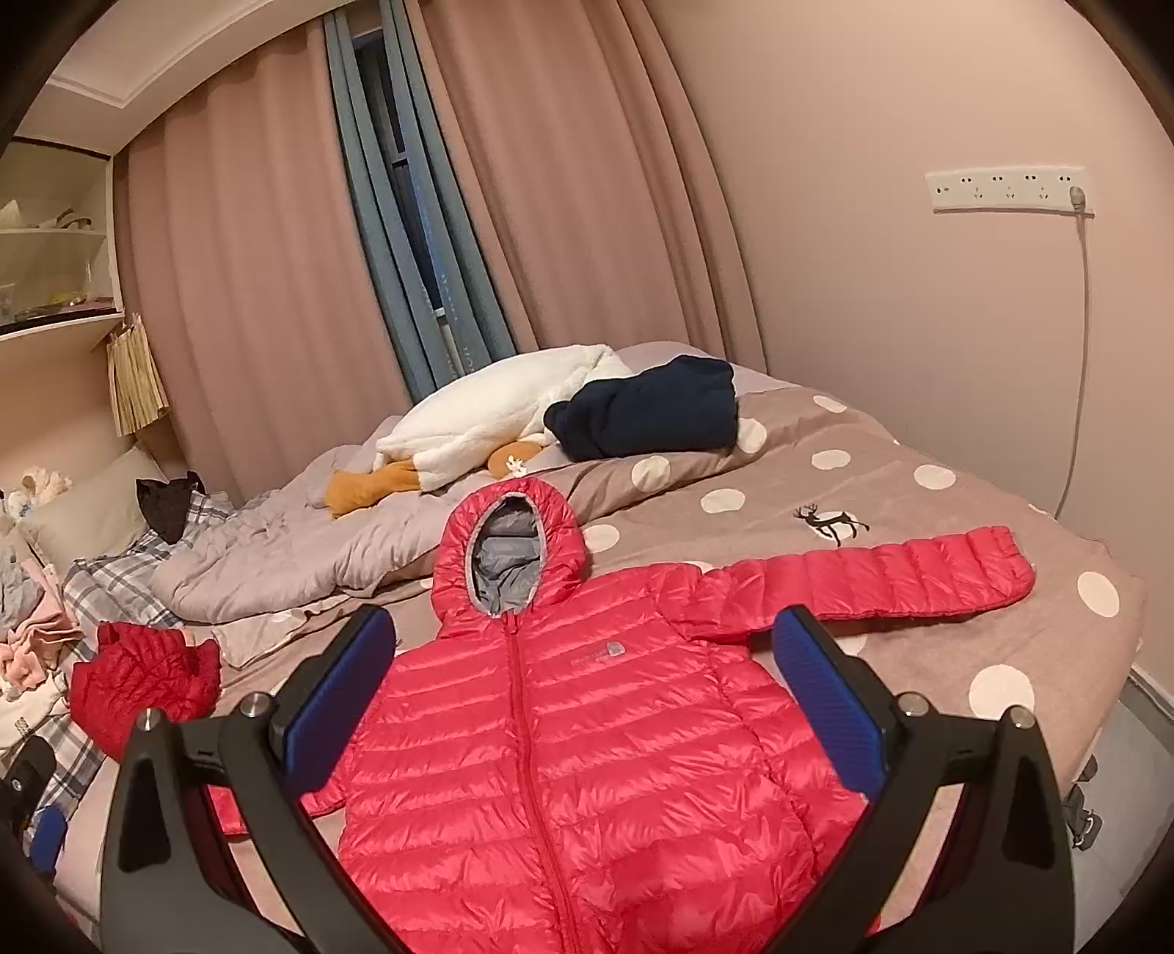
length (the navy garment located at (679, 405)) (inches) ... 12.0
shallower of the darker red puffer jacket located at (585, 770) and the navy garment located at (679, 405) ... darker red puffer jacket
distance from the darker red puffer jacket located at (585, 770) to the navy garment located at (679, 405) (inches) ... 21.4
